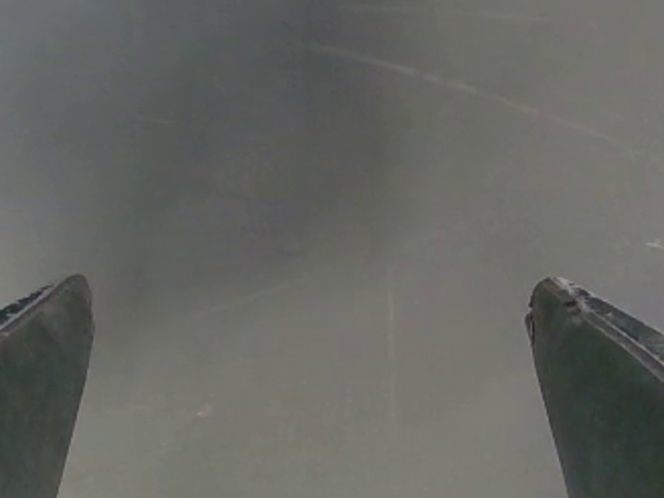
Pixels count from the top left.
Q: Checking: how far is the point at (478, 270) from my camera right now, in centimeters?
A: 23.2 cm
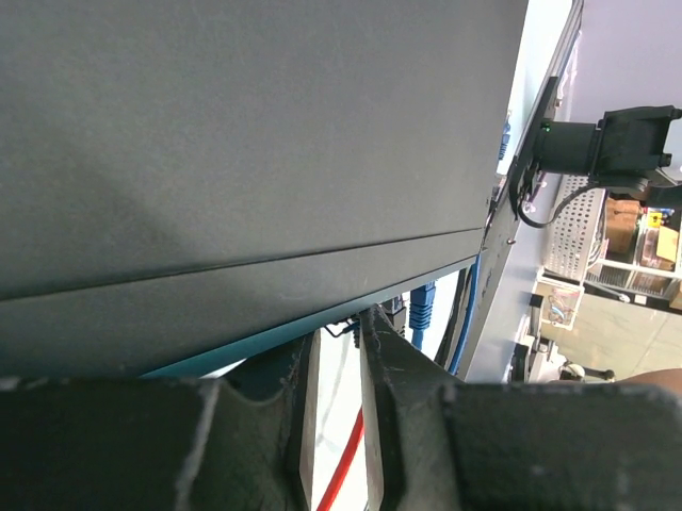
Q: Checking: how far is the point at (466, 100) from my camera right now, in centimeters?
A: 16.2 cm
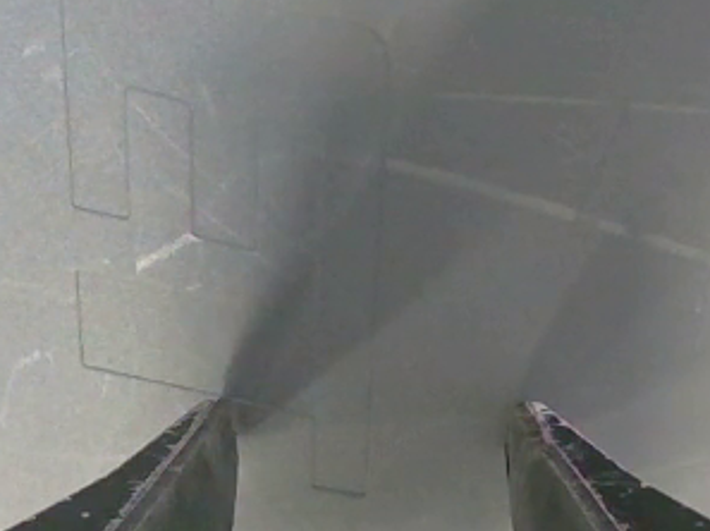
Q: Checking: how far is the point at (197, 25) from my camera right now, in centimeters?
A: 13.6 cm
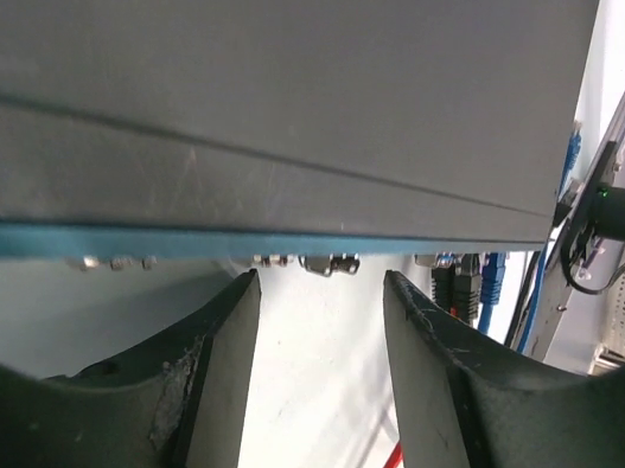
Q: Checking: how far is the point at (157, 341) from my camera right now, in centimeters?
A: 9.1 cm
